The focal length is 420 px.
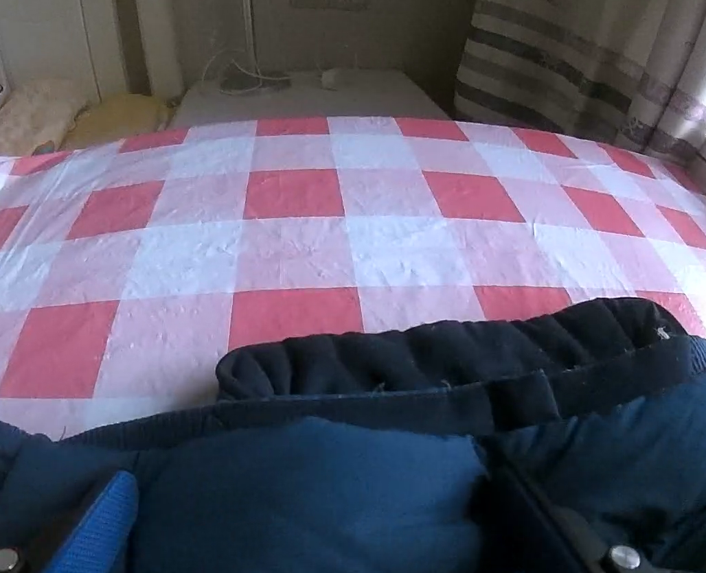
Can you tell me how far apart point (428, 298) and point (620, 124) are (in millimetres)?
475

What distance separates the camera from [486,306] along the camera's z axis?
7.82 inches

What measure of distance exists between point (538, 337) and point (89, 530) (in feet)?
0.55

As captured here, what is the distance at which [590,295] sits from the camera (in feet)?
0.70

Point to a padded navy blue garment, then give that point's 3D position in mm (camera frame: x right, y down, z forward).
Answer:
[316, 518], at (-8, 52, 85)

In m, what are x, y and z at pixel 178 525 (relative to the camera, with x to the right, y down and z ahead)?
(-0.043, 0.058, 0.086)

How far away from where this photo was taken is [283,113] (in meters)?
0.70

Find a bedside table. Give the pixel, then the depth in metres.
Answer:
(308,92), 0.768 metres

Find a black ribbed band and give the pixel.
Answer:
(452,353)

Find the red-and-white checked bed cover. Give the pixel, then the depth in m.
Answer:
(246,243), 0.214 m

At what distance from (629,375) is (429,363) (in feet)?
0.24

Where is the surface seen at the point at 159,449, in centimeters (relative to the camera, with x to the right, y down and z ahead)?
(-5.6, 4.6, 10.8)

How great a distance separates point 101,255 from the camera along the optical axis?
202 mm

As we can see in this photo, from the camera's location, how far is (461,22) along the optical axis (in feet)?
2.82

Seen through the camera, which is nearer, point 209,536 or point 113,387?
point 209,536

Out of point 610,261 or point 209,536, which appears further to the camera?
point 610,261

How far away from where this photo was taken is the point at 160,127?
2.282 feet

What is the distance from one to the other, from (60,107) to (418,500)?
0.94 meters

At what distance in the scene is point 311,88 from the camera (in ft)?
2.59

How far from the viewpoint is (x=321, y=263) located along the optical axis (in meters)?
0.21

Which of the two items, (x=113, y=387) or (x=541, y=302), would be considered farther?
(x=541, y=302)
